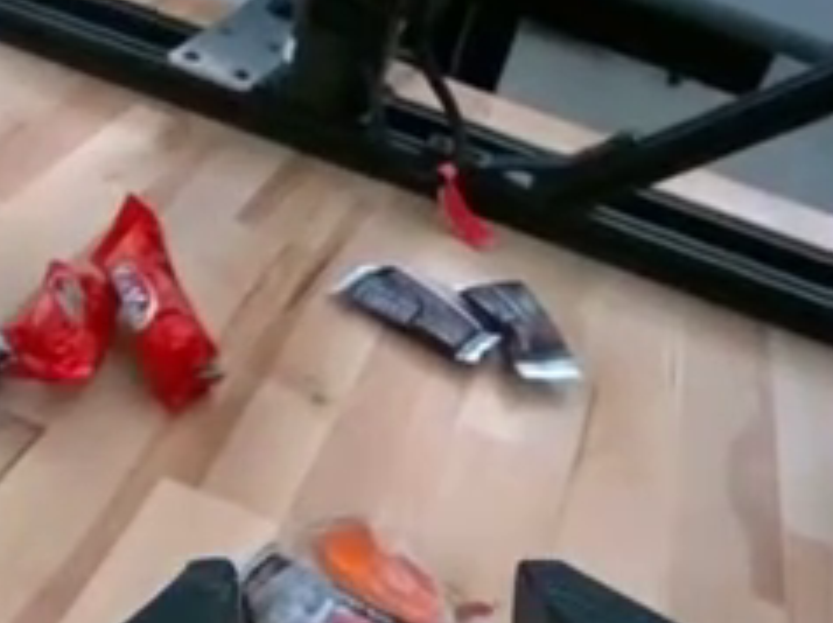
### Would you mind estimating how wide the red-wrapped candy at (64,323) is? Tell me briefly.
The red-wrapped candy at (64,323) measures 1.5in across.

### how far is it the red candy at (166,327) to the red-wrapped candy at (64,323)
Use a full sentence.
The real-world distance between the red candy at (166,327) and the red-wrapped candy at (64,323) is approximately 1.5in.

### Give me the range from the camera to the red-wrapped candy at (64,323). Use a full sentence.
The red-wrapped candy at (64,323) appears at a camera distance of 16.0in.

